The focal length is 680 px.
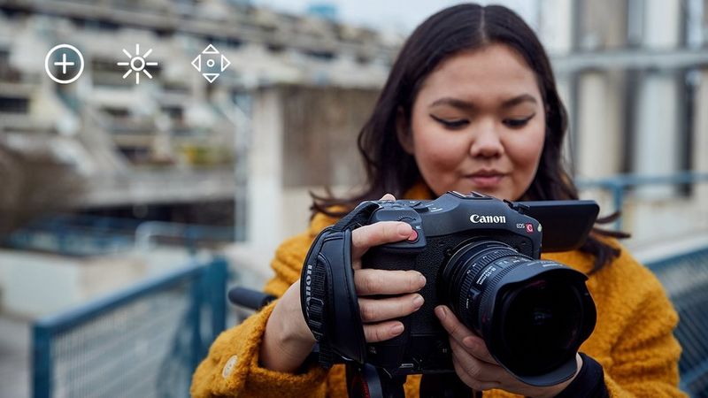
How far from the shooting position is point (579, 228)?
53.0 inches

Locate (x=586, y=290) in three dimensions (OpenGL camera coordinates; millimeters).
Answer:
(354, -140, -1030)

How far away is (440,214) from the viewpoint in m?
1.14

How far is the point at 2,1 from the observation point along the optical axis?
666 inches

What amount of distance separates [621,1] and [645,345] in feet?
28.6

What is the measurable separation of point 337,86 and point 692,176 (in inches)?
137

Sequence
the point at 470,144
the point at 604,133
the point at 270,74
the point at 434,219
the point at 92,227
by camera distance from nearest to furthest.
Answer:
the point at 434,219, the point at 470,144, the point at 604,133, the point at 270,74, the point at 92,227

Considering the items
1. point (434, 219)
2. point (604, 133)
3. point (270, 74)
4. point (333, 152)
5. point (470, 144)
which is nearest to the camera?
point (434, 219)

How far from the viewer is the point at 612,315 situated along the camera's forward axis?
4.94ft

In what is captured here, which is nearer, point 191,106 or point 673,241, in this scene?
point 673,241

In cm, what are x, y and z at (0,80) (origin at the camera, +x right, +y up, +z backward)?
(-1071, 358, -2048)

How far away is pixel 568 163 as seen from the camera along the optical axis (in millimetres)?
1872

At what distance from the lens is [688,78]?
344 inches

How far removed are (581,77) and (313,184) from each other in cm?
494

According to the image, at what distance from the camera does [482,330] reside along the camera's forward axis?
1.00 metres

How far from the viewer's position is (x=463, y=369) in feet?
3.59

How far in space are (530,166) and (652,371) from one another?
1.69 ft

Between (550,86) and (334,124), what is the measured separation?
4282 millimetres

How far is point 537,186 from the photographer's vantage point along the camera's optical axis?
1679mm

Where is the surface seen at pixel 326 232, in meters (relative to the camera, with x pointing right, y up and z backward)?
(-0.05, -0.06, -1.14)

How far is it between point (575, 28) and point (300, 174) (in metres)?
5.22

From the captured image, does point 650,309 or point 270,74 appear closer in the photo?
point 650,309
